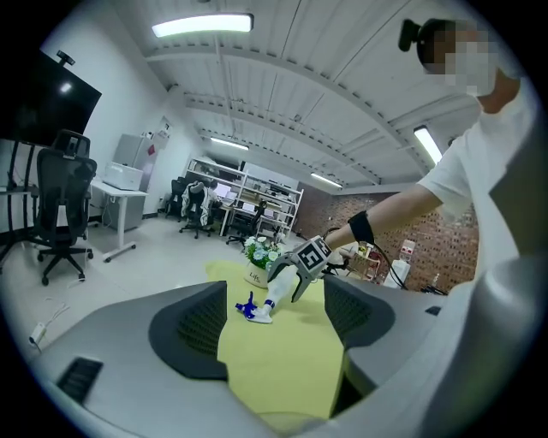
closer to camera: the surface at (203, 206) or the surface at (360, 203)? Reply in plain English.
Comparing the surface at (203, 206) with the surface at (360, 203), the nearer to the camera is the surface at (203, 206).
Given the surface at (294, 157) and the surface at (253, 275), return the one closer to the camera. Reply in plain English.
Between the surface at (294, 157) and the surface at (253, 275), the one more in the foreground is the surface at (253, 275).
Roughly how far is the surface at (253, 275) from the surface at (338, 157) in the actual scene in m? Reply in plain English.
The estimated distance from the surface at (338, 157) to the surface at (253, 275) is 3.27 m.
Looking at this photo, is the surface at (193, 114) or the surface at (348, 207) farther from where the picture was taken? Reply in plain English.
Of the two, the surface at (193, 114) and the surface at (348, 207), the farther is the surface at (348, 207).
How far is the surface at (338, 157) from me, looking through this camera in m? Reply in plain English.
Relative to the camera, the surface at (338, 157) sits at a depth of 2.80 m.
